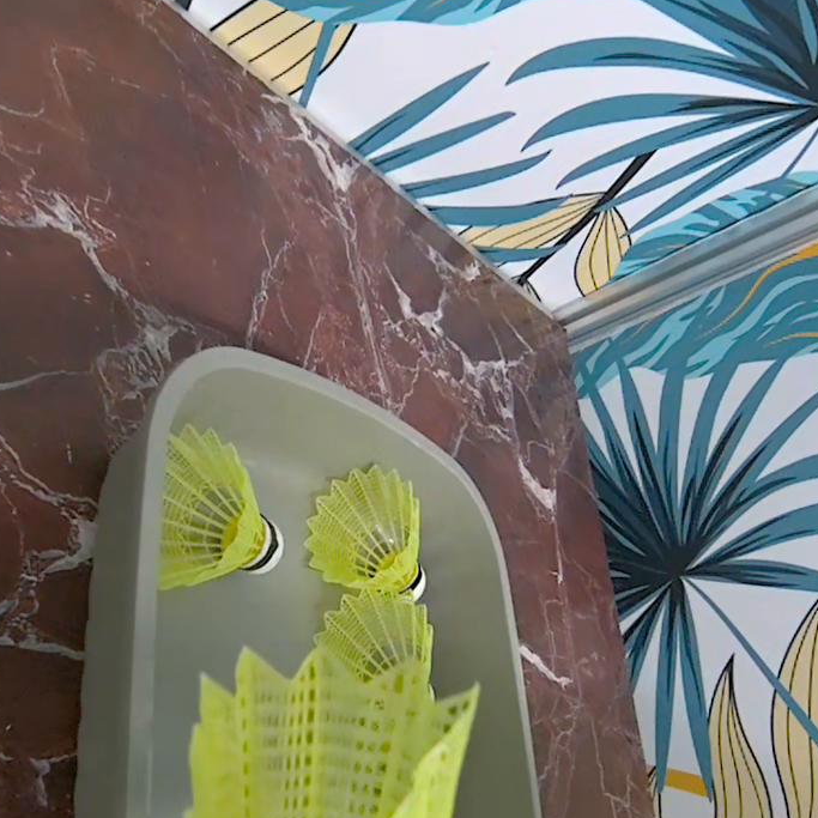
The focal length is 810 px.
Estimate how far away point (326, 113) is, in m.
0.60
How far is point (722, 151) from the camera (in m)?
0.68
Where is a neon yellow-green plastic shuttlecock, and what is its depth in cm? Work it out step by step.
Position in the image: (216, 527)
Edges: (219, 437), (219, 576)
Size in the image = 576 - 437 = 139 px
Physical size ≈ 5.2 cm
Distance = focal length × physical size / size in the image = 810 × 5.2 / 139 = 30.3 cm
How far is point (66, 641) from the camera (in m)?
0.31
